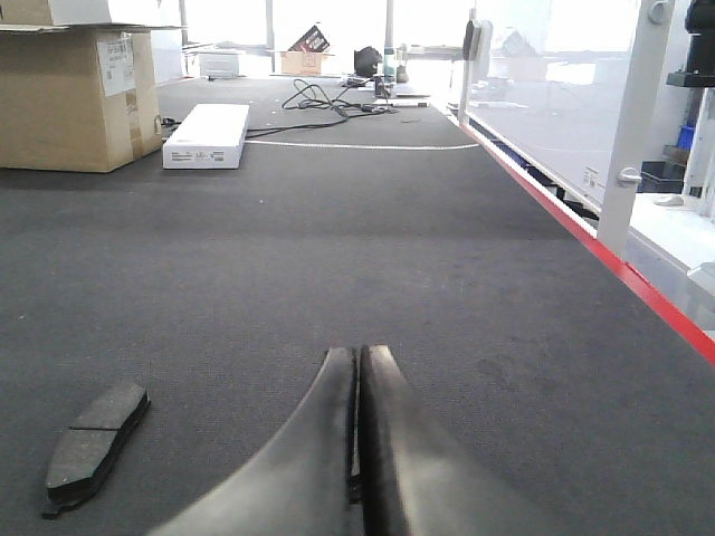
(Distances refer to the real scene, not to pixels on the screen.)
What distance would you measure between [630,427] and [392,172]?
30.53 inches

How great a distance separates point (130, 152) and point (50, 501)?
0.889m

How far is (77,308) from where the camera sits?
541 mm

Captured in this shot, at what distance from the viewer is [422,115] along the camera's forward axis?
74.06 inches

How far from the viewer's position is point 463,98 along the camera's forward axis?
1904 mm

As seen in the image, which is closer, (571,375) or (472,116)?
(571,375)

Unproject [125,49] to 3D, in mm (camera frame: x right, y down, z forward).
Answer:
(-436, -379, 1051)

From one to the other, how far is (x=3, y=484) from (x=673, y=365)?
505 millimetres

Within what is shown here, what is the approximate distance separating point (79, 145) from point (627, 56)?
90.1 cm

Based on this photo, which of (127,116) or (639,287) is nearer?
(639,287)

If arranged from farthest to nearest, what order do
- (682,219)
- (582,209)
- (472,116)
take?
(472,116) > (682,219) > (582,209)

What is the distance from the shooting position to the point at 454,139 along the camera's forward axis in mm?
1452

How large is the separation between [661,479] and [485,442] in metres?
0.110

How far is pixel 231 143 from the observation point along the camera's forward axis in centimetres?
109.7

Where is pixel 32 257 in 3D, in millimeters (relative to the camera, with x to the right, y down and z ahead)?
(-382, 9, 656)

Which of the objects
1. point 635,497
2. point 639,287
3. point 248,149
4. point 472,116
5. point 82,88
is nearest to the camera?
point 635,497

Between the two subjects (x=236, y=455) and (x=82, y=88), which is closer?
(x=236, y=455)

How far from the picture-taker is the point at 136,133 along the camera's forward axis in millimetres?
1121

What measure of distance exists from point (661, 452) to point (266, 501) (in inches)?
15.31

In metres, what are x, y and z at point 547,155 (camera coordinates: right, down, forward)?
(0.360, -0.177, 1.041)

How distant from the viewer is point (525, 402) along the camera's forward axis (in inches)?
16.62

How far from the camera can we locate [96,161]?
3.326 ft

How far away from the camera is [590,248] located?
733 mm
